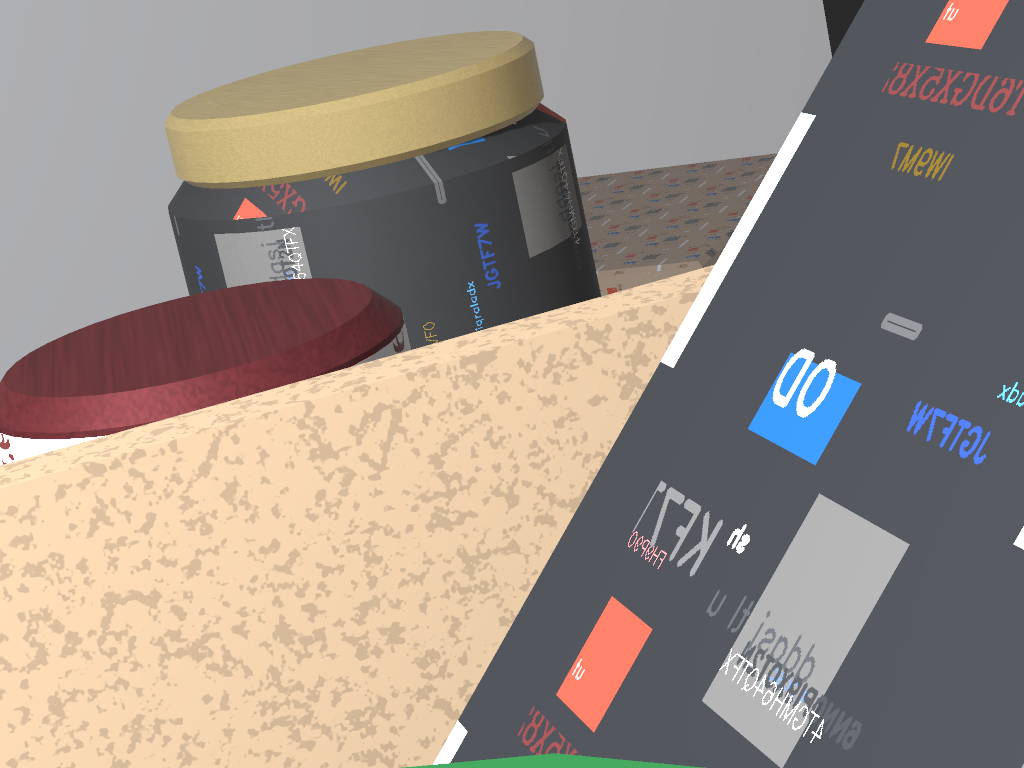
Need the farther of pixel (733,438) and pixel (414,421) from the camera.
pixel (414,421)
Which sits closer to the camera, pixel (317,627) or pixel (619,540), in this frame?
pixel (619,540)
What's the z-distance of pixel (563,140) from the camera in cm? Number only.
49.6
How far is pixel (619,540) to pixel (414,421) in cm? Number only.
5.4
how much farther is pixel (718,94) compared to pixel (132,683)
Answer in cm. Number only.
300.0
